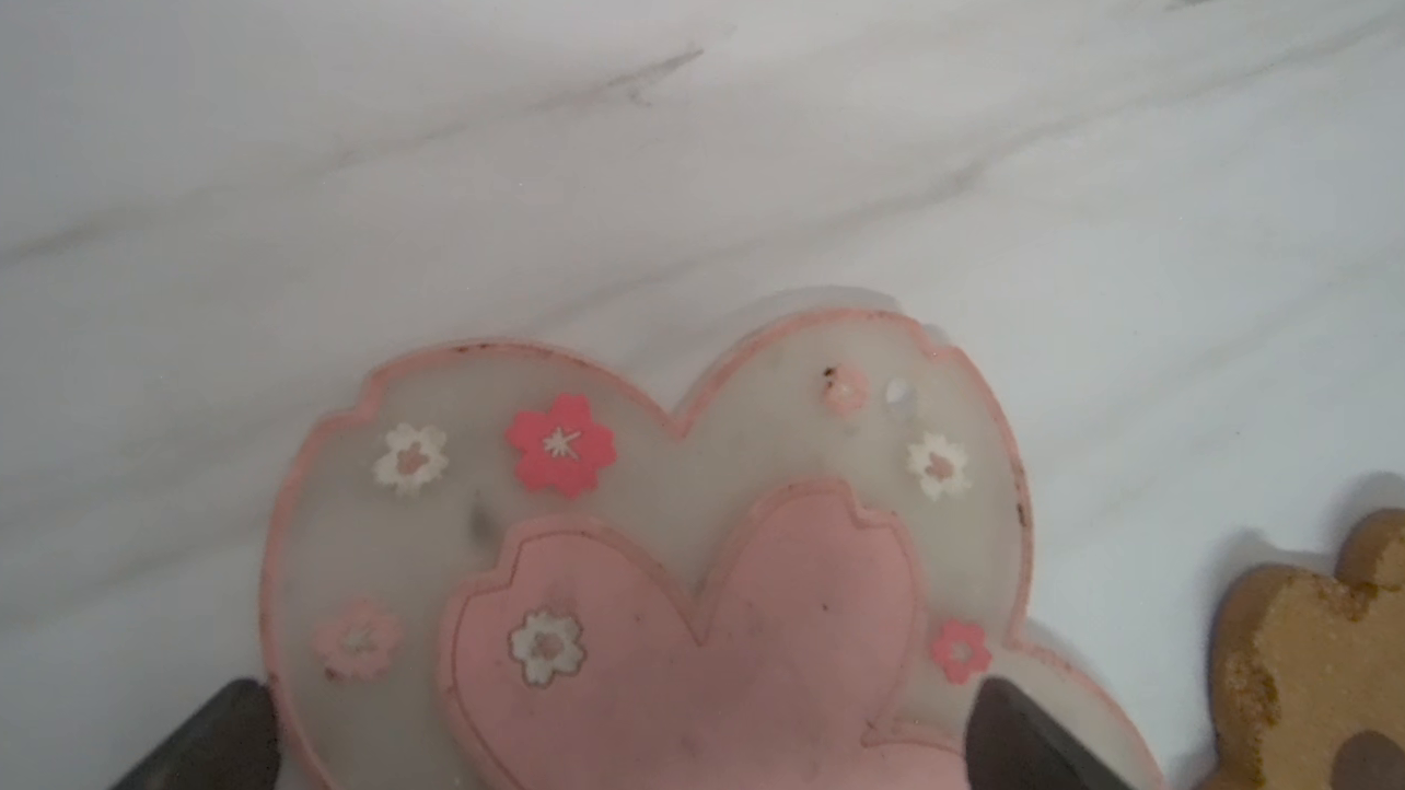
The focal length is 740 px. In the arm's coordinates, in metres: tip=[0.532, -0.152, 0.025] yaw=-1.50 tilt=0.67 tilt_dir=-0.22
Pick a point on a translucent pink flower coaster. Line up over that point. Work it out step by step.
Translucent pink flower coaster: at (629, 634)
Spot straight below the gripper: (597, 701)
Offset right in the image ≈ 0.005 m
Offset up in the image ≈ 0.008 m
Image right, in the arm's axes = (cos(yaw), sin(yaw)) = (cos(-1.50), sin(-1.50)) = (0.071, -0.997)
Image up, in the arm's axes = (-sin(yaw), cos(yaw)) = (0.997, 0.071)
Move = offset right × image right + offset up × image up = 0.005 × (0.071, -0.997) + 0.008 × (0.997, 0.071) = (0.008, -0.004) m
Target = tip + move = (0.532, -0.152) + (0.008, -0.004) = (0.540, -0.156) m
Length of the move = √(0.008² + (-0.004)²) = 0.009 m
Lined up before moving (within 0.02 m)? 0.009 < 0.02, so yes
